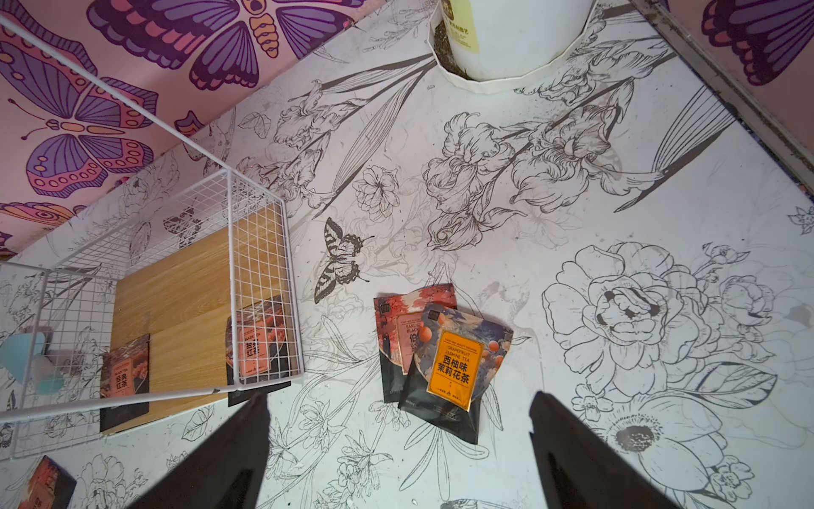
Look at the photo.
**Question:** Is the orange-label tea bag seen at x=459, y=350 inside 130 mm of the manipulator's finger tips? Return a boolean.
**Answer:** False

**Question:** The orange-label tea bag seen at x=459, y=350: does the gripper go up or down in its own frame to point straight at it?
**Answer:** Down.

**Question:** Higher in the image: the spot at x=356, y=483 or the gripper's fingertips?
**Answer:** The gripper's fingertips.

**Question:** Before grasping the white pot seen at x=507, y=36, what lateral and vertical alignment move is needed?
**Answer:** Right: 89 mm, up: 131 mm.

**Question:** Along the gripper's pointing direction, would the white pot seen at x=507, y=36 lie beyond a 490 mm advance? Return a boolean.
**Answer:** False

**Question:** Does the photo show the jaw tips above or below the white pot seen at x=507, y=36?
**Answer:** Below.

